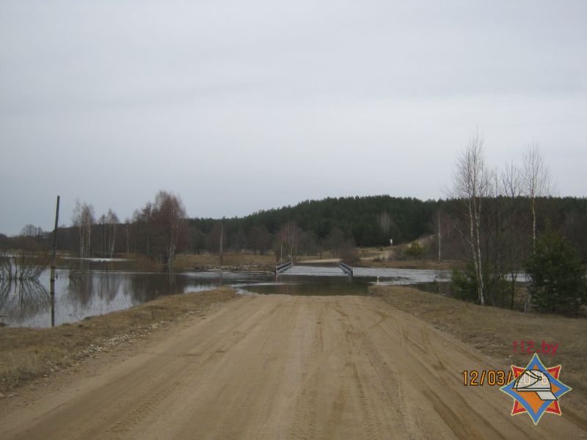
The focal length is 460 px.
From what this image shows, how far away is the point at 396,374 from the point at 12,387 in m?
6.45

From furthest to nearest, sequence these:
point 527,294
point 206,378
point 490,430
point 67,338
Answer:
point 527,294 > point 67,338 > point 206,378 > point 490,430

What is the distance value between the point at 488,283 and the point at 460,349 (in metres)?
12.1

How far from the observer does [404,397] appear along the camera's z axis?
22.3 feet

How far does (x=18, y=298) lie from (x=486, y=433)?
29.7m

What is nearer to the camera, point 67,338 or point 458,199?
point 67,338

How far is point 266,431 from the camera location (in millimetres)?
5461

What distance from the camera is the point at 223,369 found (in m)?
8.56

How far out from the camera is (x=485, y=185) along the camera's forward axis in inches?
850

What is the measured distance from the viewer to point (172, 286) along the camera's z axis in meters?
37.8

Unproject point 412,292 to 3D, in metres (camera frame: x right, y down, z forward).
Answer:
(6.45, 3.95, 25.09)

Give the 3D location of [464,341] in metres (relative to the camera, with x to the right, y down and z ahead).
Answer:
(4.40, 3.12, 11.91)

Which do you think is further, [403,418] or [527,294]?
[527,294]

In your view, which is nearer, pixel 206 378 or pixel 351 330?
pixel 206 378

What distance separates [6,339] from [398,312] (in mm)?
13369

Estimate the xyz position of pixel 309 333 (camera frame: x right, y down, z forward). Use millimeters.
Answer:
(432, 3101, 12680)

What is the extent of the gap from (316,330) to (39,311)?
15596 millimetres

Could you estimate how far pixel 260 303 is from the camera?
21.5m

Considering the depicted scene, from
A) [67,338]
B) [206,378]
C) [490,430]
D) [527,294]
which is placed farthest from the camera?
[527,294]

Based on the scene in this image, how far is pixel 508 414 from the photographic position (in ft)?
19.9

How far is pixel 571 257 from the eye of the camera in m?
19.2

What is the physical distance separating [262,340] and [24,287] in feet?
105

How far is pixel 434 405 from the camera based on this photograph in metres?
6.41
